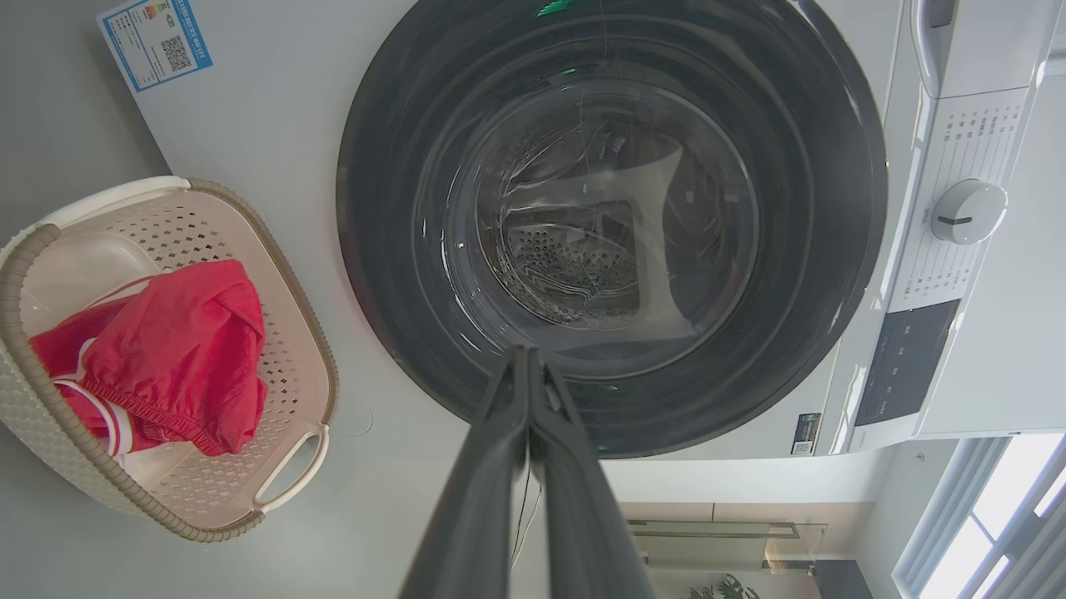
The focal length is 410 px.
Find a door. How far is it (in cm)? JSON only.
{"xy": [400, 167], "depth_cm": 35.1}
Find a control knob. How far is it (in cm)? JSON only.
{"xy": [967, 213], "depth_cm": 31.5}
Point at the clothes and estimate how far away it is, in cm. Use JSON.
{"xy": [176, 342], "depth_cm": 29.1}
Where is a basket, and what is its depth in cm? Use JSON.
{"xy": [292, 334], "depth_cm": 44.3}
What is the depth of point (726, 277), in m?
0.395
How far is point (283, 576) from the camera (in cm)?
54.7
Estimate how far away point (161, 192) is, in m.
0.296
